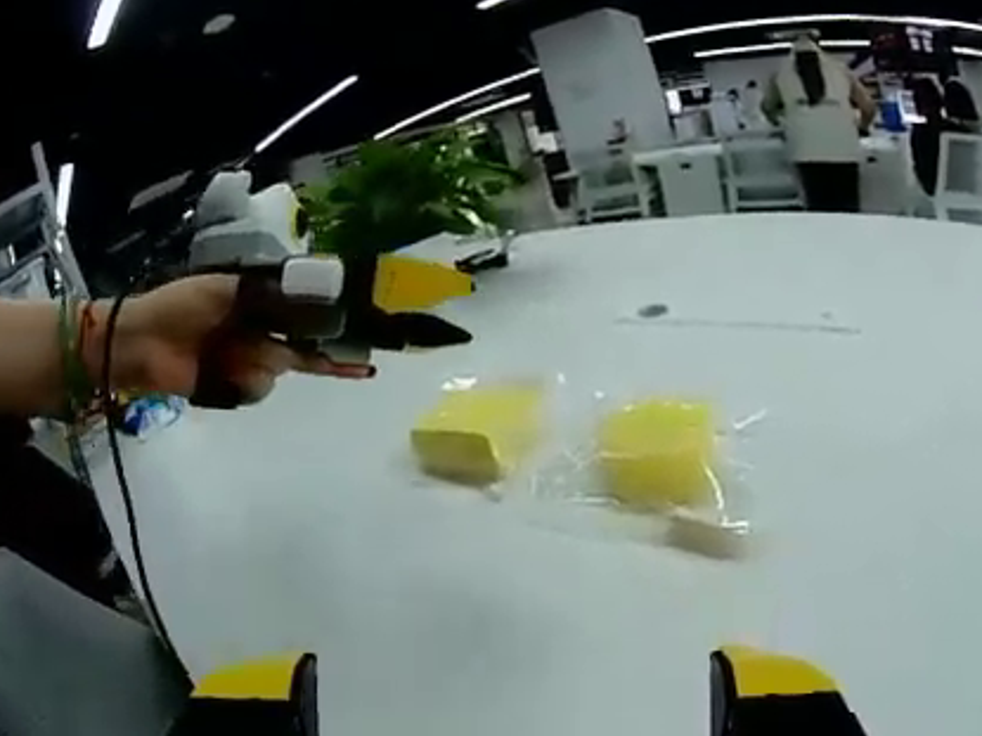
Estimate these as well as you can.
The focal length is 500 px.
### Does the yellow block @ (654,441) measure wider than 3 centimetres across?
yep

